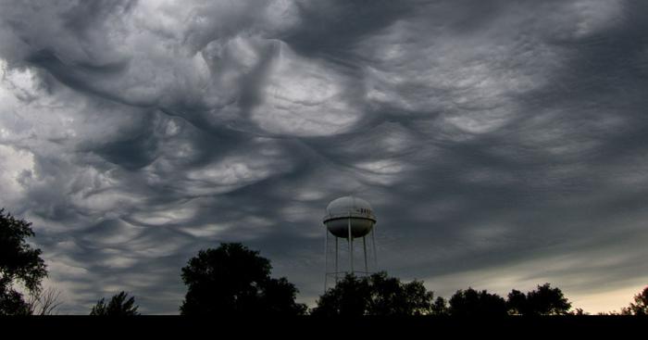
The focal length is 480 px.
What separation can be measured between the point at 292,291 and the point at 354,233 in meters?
13.6

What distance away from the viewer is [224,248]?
57000 millimetres

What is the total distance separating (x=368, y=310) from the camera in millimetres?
55250

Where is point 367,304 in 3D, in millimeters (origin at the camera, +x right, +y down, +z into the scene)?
(5028, 15349, 55281)

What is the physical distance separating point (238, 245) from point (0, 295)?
24.2 m

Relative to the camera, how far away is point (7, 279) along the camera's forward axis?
1661 inches

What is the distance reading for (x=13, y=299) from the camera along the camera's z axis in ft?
136

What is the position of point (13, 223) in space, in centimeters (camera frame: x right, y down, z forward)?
(-2774, 480, 4319)

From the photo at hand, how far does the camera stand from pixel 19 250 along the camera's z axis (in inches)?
1693

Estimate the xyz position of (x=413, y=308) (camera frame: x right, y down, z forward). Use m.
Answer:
(10.84, 16.85, 58.66)

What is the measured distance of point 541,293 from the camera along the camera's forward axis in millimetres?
71688

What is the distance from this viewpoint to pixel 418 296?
59094 mm

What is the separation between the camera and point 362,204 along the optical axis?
160 ft

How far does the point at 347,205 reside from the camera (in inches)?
1900
